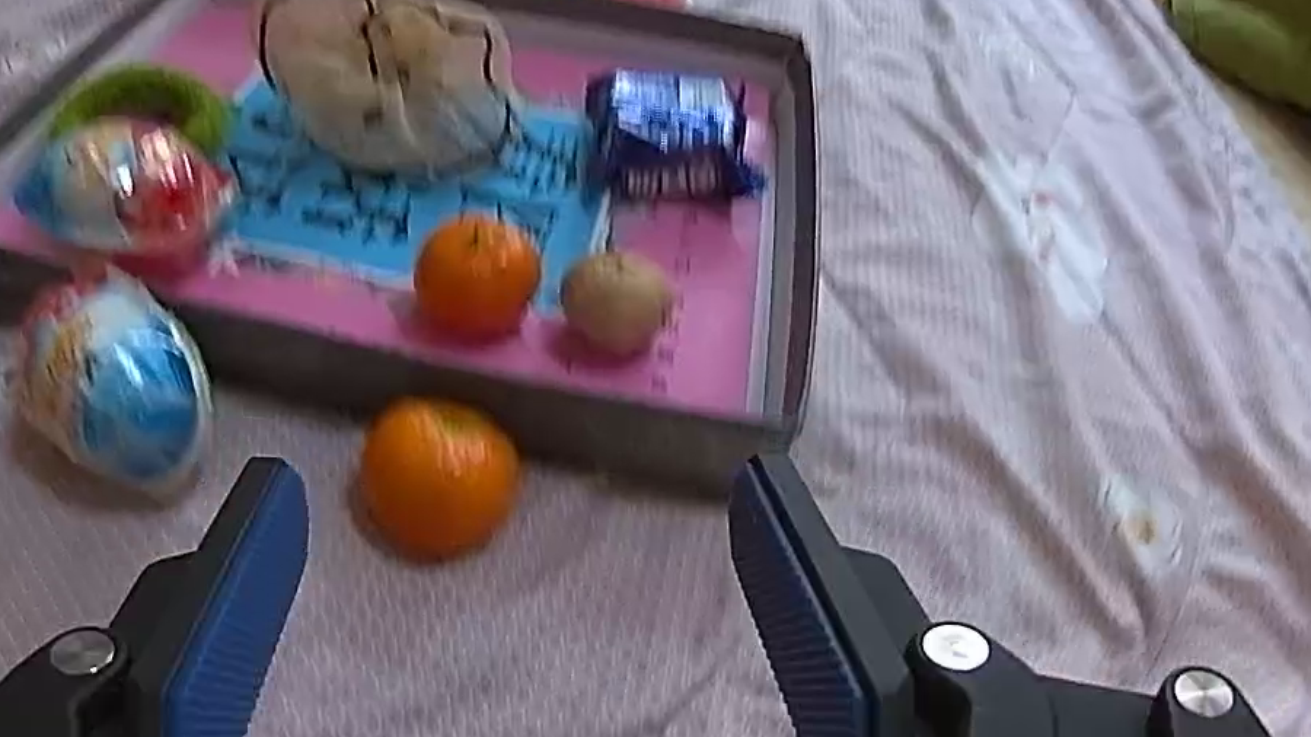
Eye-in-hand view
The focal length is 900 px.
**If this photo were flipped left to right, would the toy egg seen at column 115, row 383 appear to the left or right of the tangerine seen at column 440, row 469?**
Right

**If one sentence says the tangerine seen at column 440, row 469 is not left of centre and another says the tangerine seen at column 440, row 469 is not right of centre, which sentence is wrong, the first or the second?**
The first

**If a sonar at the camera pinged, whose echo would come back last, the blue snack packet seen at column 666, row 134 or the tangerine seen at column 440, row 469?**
The blue snack packet

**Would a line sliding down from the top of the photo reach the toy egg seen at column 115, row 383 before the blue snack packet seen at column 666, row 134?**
No

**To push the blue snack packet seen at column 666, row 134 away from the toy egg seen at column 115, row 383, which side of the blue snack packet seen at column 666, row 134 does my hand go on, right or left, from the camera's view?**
Left

